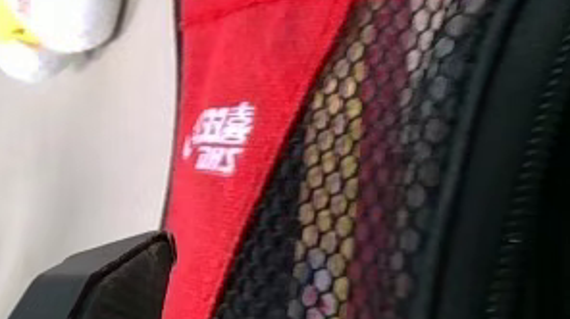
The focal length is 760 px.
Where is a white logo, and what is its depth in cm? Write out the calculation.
Pixel: (224, 127)
Edges: (202, 172), (230, 106)
Size in the image = sqrt((230 - 202)**2 + (172 - 106)**2) = 72 px
True size ~ 1.6 cm
Distance = focal length * true size / size in the image = 760 * 1.6 / 72 = 16.9 cm
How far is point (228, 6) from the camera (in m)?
0.18
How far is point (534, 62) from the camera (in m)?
0.10
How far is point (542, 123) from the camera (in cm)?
10.0
